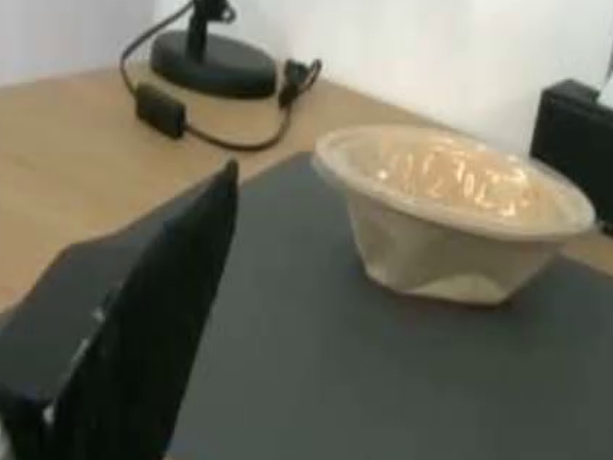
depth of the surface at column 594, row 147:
69.1 cm
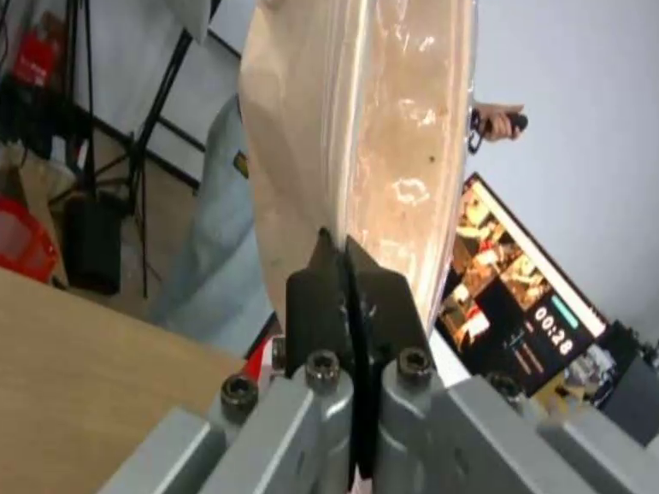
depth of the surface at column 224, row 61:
249.6 cm
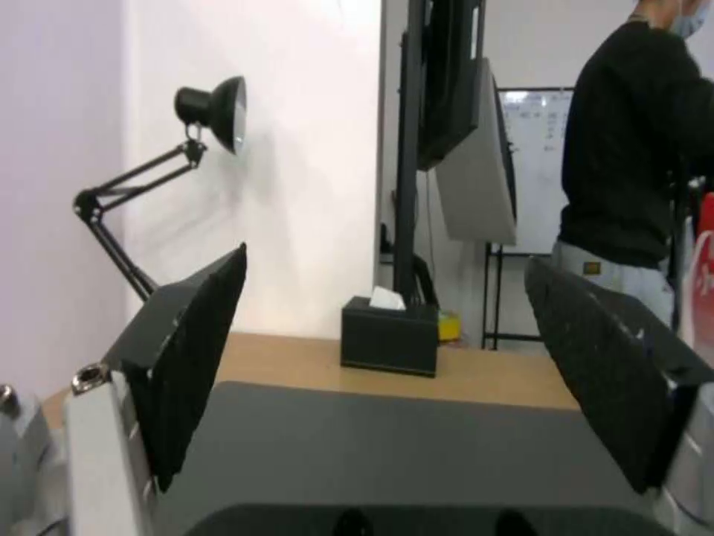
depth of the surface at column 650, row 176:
116.0 cm
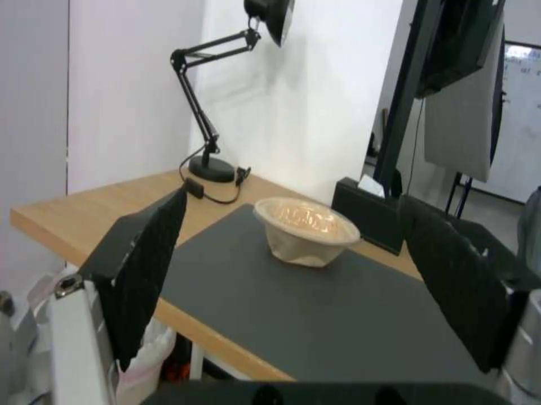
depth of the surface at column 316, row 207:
60.6 cm
